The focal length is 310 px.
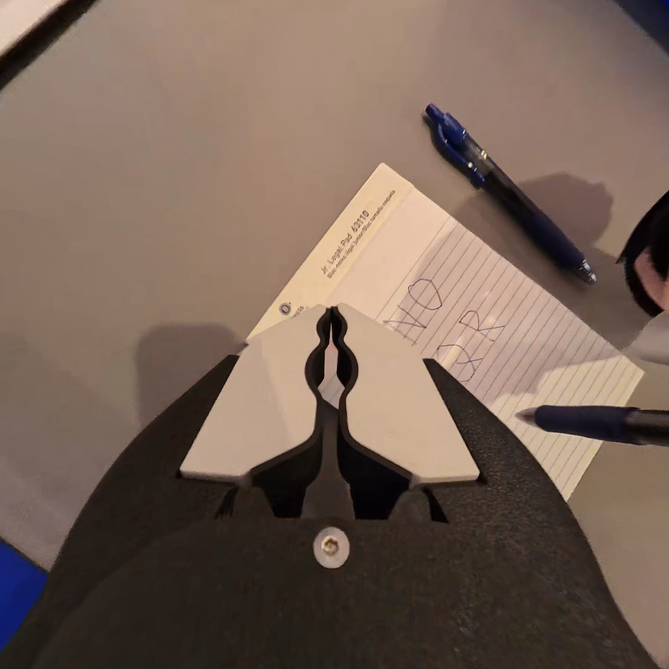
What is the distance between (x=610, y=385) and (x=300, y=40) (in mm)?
273

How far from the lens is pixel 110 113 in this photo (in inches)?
6.41

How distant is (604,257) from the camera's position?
0.631 ft

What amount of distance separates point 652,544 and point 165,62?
39.4 cm

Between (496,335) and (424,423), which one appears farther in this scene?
(496,335)

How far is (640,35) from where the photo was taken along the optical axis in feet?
0.652

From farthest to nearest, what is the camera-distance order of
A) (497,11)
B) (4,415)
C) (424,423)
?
1. (497,11)
2. (4,415)
3. (424,423)

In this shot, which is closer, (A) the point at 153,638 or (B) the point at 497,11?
(A) the point at 153,638

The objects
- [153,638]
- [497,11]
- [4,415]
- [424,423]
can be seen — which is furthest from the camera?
[497,11]

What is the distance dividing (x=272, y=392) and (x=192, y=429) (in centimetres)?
2.1

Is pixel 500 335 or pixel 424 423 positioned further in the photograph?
pixel 500 335

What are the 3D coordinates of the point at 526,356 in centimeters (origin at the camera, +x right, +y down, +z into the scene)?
(11.3, 1.3, 18.5)

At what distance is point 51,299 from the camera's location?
15.8cm

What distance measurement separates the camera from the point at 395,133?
0.590 ft

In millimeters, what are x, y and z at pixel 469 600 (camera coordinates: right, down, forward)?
(19, 37, 45)

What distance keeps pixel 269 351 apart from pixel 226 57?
0.178 metres

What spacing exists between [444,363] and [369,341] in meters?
0.092

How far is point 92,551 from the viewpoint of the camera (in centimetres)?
5.2

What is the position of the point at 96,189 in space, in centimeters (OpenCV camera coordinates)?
(-12.3, -7.5, 16.1)

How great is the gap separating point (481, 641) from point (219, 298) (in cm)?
16.0

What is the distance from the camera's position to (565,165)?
19.1cm

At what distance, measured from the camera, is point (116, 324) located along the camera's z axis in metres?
0.161

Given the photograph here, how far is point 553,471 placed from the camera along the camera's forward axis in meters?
0.185
